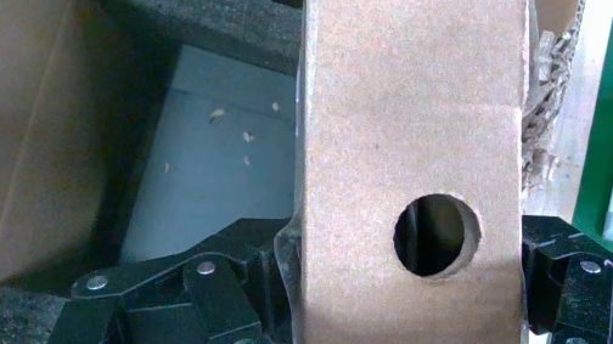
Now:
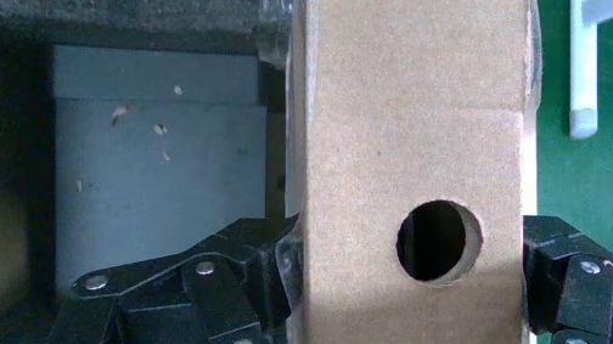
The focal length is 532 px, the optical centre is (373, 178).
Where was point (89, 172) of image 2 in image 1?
[178, 157]
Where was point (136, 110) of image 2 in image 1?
[233, 114]
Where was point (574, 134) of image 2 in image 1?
[607, 235]
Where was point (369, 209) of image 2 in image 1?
moved
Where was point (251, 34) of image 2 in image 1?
hidden
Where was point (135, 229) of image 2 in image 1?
[203, 217]
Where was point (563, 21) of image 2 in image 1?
out of view
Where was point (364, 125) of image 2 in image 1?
moved
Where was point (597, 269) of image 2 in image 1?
on the gripper
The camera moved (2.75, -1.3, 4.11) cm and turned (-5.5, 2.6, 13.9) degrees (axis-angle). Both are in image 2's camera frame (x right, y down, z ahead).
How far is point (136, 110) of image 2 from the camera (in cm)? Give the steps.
Same point in image 1: (233, 114)
Lens distortion: small
Without the rotation = (233, 114) rotated by (5.5, -2.6, -13.9) degrees = (187, 100)
Disparity in x = 187 − 136 = 51 px
Pixels from centre = 187 − 373 = -186 px
Depth = (focal length × move right − pixels from centre × move ahead) / disparity = (532 × 2.75 − (-186) × 4.11) / 51 = (1463 − (-764.46)) / 51 = 2227.46 / 51 = 43.7 cm
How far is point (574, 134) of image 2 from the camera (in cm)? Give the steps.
Same point in image 1: (607, 235)
Lens distortion: small
Without the rotation = (607, 235) rotated by (5.5, -2.6, -13.9) degrees = (579, 130)
Disparity in x = 579 − 574 = 5 px, too small to triangulate
Depth by eye ≈ 121.2 cm
